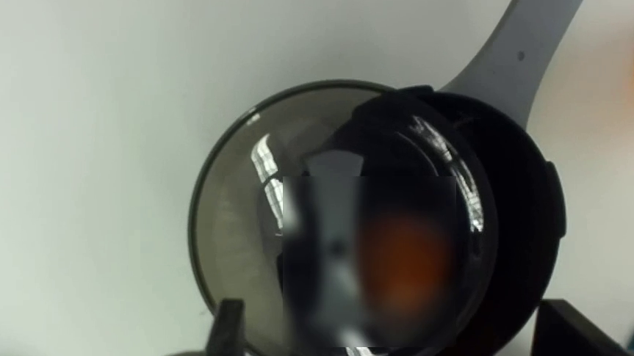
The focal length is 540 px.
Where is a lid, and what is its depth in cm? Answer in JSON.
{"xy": [358, 286], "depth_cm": 18.8}
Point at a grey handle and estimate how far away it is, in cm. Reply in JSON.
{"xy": [502, 77], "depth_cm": 20.7}
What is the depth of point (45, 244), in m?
0.258
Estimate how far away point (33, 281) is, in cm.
26.0
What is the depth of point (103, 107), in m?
0.250
